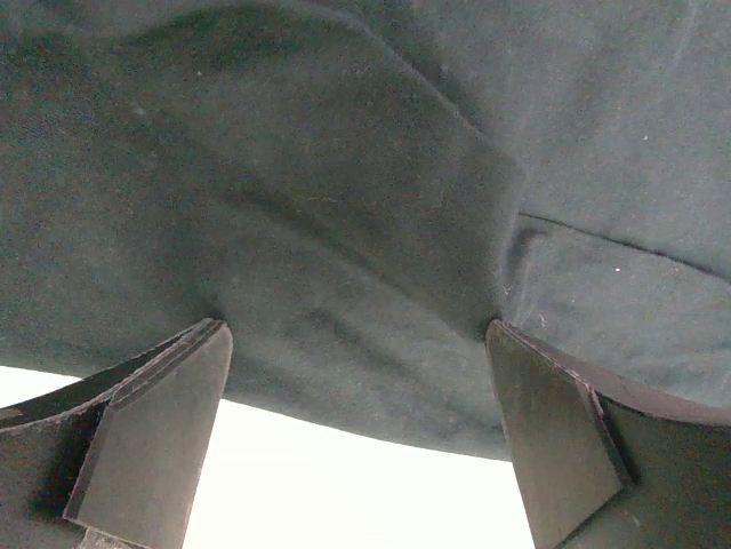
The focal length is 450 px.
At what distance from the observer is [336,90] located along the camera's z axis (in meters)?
0.129

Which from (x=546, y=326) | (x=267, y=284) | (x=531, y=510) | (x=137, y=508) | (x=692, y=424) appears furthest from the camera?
(x=546, y=326)

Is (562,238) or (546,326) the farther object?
(546,326)

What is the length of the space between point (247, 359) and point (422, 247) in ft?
0.238

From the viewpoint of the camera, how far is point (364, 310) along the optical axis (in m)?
0.165

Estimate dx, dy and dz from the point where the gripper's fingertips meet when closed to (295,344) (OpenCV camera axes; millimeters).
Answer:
(-22, 6, 11)

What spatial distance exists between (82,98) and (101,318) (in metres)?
0.063

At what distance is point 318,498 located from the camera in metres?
0.215

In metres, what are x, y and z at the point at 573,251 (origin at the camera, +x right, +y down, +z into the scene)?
(0.085, -0.011, 0.182)

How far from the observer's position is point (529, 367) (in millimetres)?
114

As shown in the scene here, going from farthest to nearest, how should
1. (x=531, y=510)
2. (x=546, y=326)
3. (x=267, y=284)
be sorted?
(x=546, y=326) > (x=267, y=284) > (x=531, y=510)

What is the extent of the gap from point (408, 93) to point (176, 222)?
79 mm

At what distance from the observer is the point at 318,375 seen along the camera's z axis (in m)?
0.170

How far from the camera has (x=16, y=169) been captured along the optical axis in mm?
113

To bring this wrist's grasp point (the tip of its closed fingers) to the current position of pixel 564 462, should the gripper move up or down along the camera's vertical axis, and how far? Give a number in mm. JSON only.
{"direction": "down", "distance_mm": 21}

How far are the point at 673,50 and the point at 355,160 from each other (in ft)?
0.386

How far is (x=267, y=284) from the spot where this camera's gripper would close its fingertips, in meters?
0.033

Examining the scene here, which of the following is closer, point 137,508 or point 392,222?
point 137,508

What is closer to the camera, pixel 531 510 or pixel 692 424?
pixel 692 424

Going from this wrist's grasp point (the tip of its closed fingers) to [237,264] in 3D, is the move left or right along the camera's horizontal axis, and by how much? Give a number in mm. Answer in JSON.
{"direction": "left", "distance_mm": 38}

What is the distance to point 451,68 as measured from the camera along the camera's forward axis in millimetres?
136

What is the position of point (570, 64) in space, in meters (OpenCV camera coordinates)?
(0.067, -0.069, 0.145)

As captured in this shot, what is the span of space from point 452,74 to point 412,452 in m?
0.169

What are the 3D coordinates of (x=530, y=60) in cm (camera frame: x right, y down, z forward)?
(5.2, -6.9, 14.1)

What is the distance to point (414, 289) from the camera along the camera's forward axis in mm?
166

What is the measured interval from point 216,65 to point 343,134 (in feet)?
0.128

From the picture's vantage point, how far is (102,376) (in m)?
0.094
